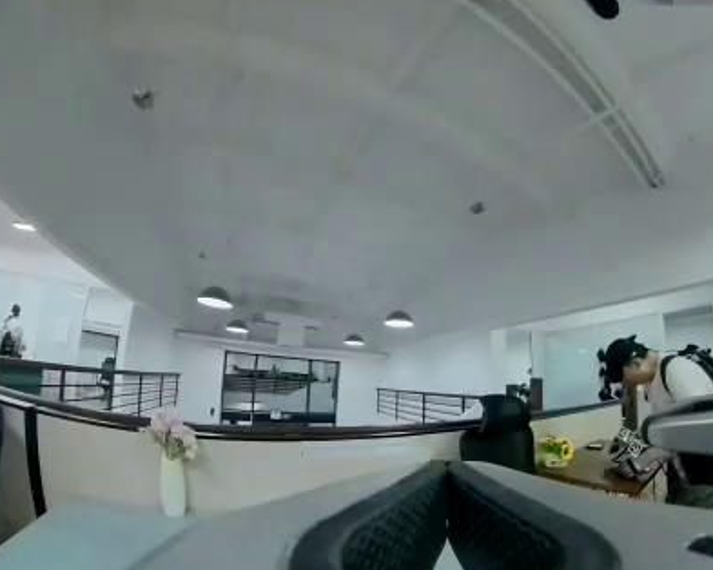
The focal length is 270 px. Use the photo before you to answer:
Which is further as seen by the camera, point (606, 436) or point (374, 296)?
point (374, 296)

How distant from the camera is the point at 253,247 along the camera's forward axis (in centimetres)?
505.7

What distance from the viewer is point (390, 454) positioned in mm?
917

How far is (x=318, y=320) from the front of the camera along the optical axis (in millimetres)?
7388

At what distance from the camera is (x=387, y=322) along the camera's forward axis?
5.012 meters

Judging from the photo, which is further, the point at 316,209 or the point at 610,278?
the point at 316,209

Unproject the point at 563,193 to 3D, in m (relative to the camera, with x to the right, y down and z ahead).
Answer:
(2.531, -1.300, 2.799)

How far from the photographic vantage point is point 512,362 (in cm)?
460.2

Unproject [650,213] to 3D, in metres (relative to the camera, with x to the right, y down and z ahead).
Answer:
(3.198, -1.007, 1.943)

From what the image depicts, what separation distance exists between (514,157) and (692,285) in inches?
95.25

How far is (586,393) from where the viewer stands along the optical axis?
3480mm

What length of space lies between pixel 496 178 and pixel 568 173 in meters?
0.890

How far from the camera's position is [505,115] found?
7.299 feet

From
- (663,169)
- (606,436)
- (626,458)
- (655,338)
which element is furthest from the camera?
(655,338)

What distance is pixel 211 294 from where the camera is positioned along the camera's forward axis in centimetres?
416.4

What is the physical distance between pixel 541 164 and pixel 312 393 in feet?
24.442

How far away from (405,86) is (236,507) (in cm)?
305.5

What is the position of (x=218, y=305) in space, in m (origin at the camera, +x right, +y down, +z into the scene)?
(-2.176, 0.279, 4.357)

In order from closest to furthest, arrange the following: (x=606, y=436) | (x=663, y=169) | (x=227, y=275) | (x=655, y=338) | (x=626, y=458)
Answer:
(x=626, y=458)
(x=606, y=436)
(x=663, y=169)
(x=655, y=338)
(x=227, y=275)

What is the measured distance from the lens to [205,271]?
5.568m

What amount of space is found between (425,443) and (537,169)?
3201 millimetres

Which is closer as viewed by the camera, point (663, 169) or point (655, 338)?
point (663, 169)

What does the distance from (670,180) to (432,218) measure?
3157 mm
